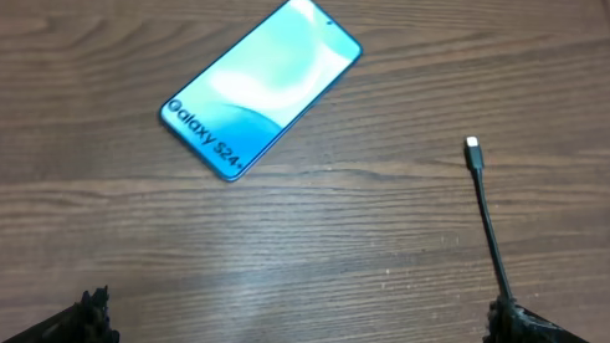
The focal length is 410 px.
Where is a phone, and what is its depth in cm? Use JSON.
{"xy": [249, 96], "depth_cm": 29.8}
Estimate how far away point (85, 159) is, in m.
0.272
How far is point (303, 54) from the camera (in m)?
0.316
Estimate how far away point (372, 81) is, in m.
0.334
